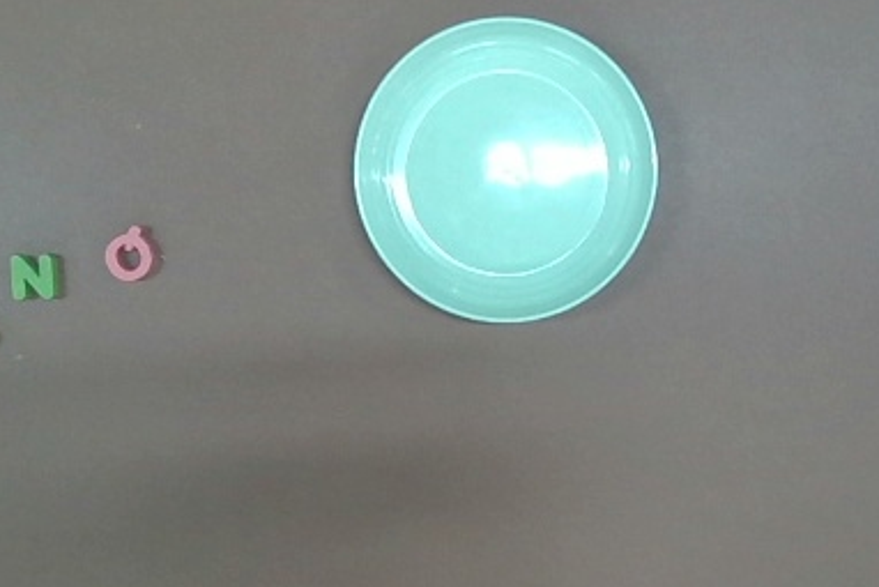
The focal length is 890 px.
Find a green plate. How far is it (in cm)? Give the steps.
Pixel: (505, 150)
Endpoints: (506, 19), (506, 321)
Size in the image = 321 - 19 = 302 px
Real size: about 19.8 cm
Distance from the camera = focal length * real size / size in the image = 890 * 19.8 / 302 = 58.4 cm
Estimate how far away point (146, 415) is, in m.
0.62
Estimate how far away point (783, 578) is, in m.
0.61
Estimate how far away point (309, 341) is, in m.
0.62
